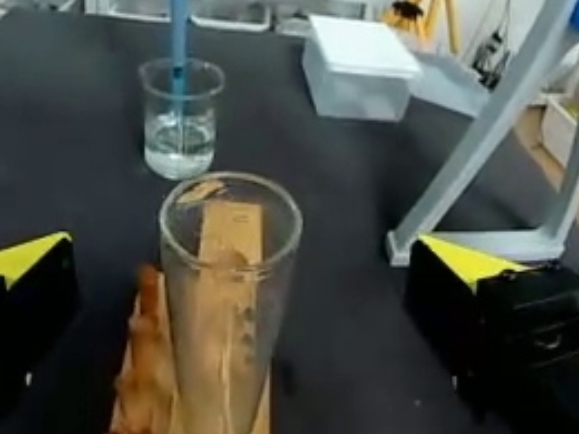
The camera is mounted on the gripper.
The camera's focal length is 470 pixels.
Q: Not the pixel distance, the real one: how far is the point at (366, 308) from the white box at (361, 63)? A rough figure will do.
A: 26 cm
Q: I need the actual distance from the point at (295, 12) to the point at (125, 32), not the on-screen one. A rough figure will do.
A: 172 cm
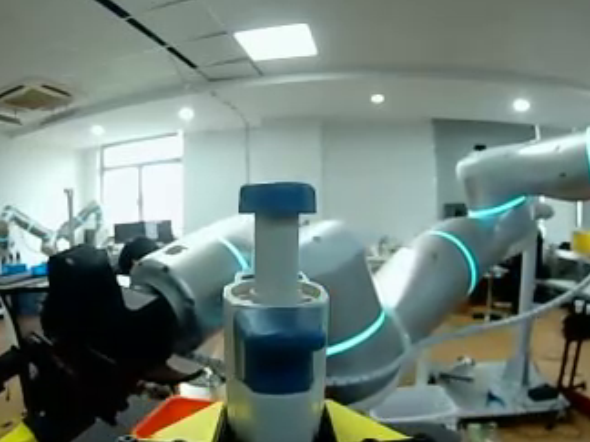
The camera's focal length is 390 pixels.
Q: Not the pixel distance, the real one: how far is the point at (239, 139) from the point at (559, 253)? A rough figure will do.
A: 468 cm
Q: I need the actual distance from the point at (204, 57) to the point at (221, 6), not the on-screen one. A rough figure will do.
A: 93 cm
